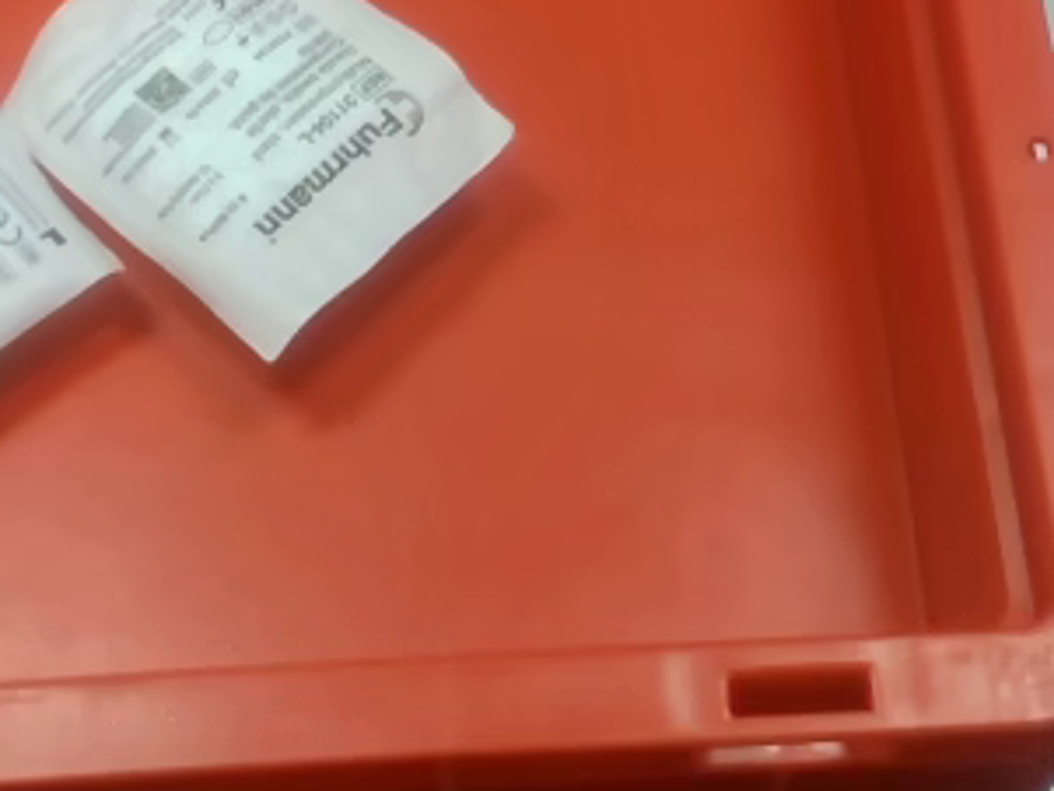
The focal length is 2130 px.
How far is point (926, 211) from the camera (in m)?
0.387
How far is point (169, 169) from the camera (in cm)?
41.2
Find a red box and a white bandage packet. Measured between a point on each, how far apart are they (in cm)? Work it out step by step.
Red box: pixel (691, 523), depth ≈ 41.1 cm
White bandage packet: pixel (222, 103), depth ≈ 41.8 cm
Difference across the image ≈ 12.3 cm
Depth difference = 41.8 - 41.1 = 0.7 cm
Straight-line distance = sqrt(difference across the image^2 + depth difference^2) = sqrt(12.3^2 + 0.7^2) = 12.3 cm
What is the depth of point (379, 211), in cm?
40.9
